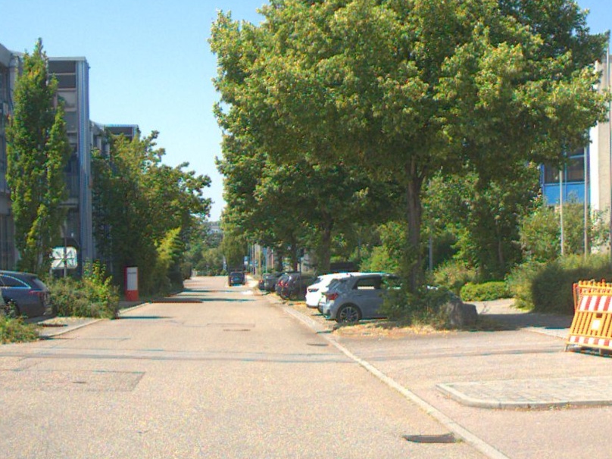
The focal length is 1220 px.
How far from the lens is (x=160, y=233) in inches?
2813

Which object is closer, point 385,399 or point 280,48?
point 385,399

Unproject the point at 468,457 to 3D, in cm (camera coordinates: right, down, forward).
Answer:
(141, 189, 1055)

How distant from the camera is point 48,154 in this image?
42.0m

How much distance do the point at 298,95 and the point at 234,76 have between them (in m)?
3.71

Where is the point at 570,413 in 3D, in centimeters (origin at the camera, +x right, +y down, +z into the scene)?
(284, 189, 1303)

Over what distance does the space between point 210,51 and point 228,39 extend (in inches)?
23.2

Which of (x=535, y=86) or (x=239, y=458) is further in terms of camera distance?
(x=535, y=86)

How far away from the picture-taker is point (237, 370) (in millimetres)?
20335

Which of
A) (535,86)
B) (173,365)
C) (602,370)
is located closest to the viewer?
(602,370)

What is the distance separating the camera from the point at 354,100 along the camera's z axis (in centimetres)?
2837

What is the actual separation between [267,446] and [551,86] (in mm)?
19306

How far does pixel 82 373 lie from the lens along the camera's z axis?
19.1 metres

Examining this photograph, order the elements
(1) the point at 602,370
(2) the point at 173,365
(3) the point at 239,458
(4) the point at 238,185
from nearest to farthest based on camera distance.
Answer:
(3) the point at 239,458 → (1) the point at 602,370 → (2) the point at 173,365 → (4) the point at 238,185

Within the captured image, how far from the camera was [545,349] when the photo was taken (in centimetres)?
2228

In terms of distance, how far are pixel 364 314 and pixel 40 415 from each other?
21.7 m

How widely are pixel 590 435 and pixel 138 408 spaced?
541cm

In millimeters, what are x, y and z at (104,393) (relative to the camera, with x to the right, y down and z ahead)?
(-2647, 2054, 16004)

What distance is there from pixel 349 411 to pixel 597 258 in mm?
23803

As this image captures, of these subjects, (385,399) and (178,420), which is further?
(385,399)

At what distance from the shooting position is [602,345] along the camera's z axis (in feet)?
65.4

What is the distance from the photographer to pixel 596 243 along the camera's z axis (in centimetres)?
4225

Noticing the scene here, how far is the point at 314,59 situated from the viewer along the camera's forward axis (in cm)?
2971
